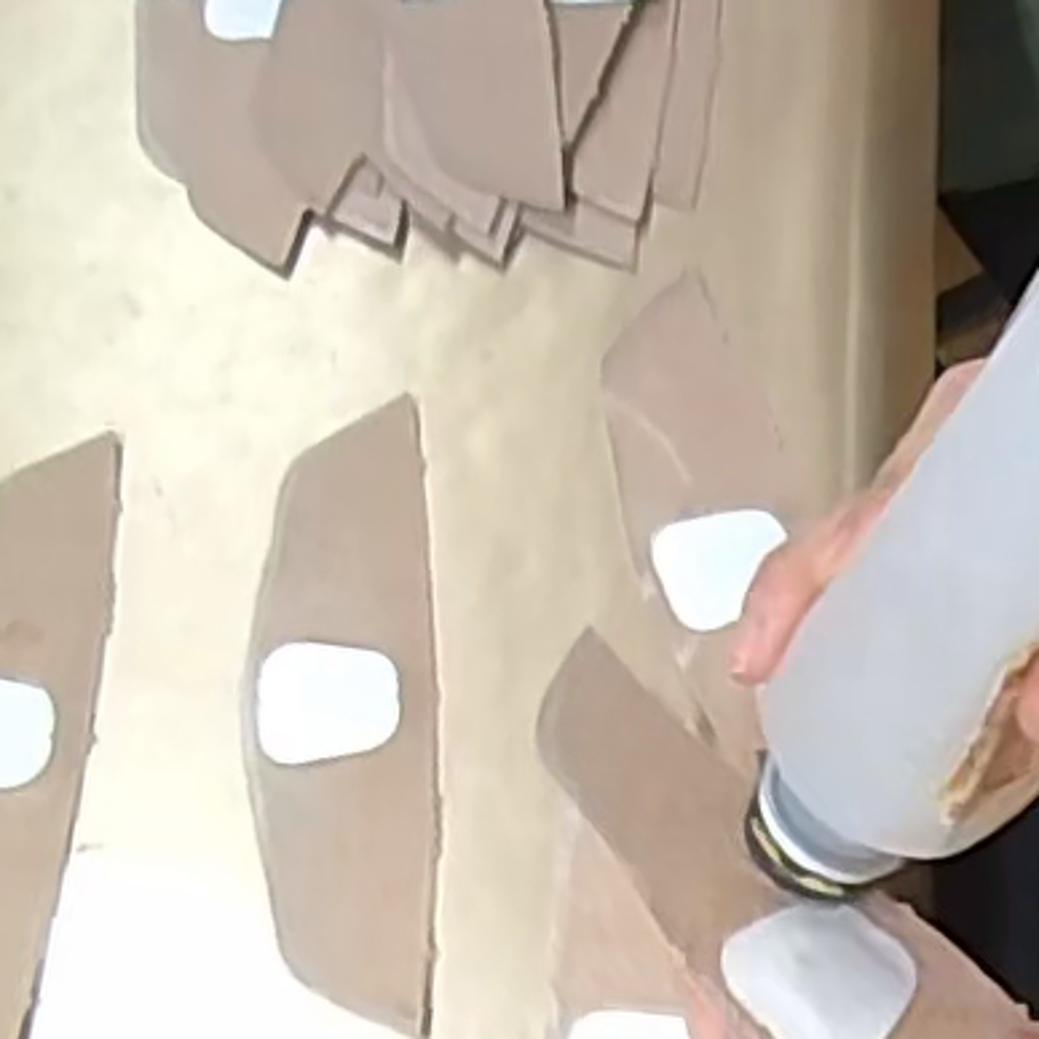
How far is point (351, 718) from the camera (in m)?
0.433
